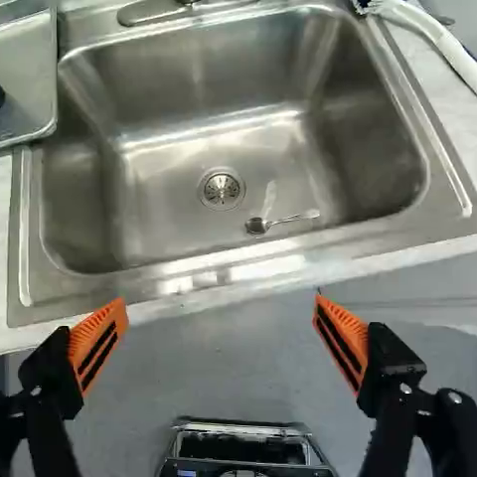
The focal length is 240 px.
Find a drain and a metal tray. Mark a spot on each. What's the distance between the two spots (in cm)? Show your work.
Drain: at (221, 193), depth ≈ 55.2 cm
Metal tray: at (11, 37), depth ≈ 41.2 cm
Gap in the image plane ≈ 45.8 cm
Depth gap = 55.2 - 41.2 = 14.0 cm
Total distance = sqrt(gap in the image plane^2 + depth gap^2) = sqrt(45.8^2 + 14.0^2) = 47.9 cm
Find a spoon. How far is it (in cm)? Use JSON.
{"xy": [255, 226], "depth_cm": 52.8}
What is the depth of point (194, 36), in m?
0.421
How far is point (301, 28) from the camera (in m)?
0.434
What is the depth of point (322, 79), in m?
0.502
